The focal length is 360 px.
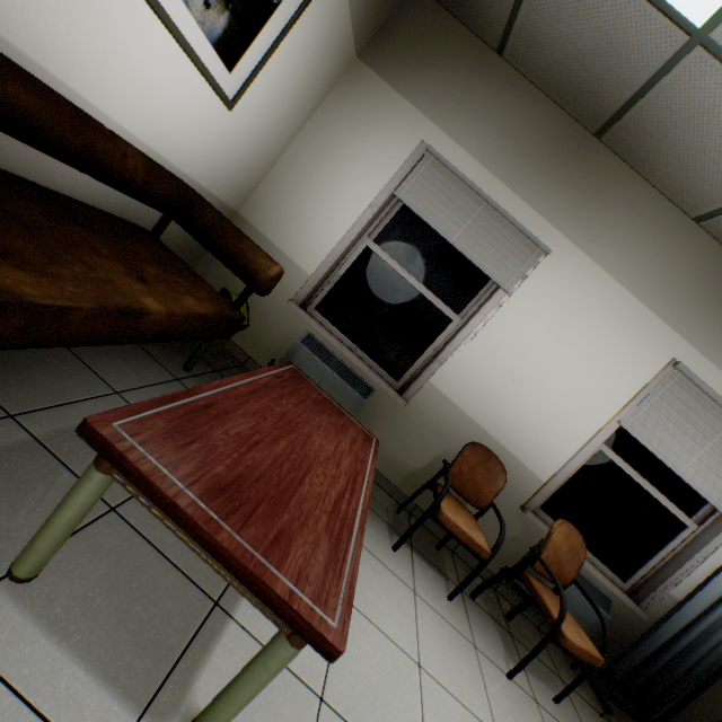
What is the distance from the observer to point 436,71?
293 centimetres

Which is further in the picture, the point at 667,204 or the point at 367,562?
the point at 667,204

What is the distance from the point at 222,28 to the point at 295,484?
2315 millimetres

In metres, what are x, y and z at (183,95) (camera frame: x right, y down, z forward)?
(-0.98, -1.46, 1.99)

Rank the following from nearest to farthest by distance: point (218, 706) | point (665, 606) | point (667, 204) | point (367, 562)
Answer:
point (218, 706), point (367, 562), point (667, 204), point (665, 606)

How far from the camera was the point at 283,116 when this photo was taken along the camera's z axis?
2.77 m

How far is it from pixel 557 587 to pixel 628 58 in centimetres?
330

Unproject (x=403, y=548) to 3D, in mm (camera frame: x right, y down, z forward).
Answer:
(306, 1359, 2611)

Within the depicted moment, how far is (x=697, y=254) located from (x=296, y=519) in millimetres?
3601

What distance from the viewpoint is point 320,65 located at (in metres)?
2.71

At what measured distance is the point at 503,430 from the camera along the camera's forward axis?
3107mm

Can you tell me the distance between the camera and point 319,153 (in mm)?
3070

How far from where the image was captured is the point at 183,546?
4.51 ft

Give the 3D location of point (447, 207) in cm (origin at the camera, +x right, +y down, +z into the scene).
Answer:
(71, -126, 296)

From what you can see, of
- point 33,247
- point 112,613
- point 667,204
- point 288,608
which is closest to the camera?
point 288,608

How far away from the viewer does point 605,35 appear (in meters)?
2.17

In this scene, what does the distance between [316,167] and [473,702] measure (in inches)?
147

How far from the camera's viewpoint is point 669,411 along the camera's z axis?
2924 mm

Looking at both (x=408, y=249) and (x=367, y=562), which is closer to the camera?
(x=367, y=562)

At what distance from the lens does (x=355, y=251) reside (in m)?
3.21

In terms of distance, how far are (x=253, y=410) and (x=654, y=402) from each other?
3184 mm

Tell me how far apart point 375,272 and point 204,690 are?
2857 mm
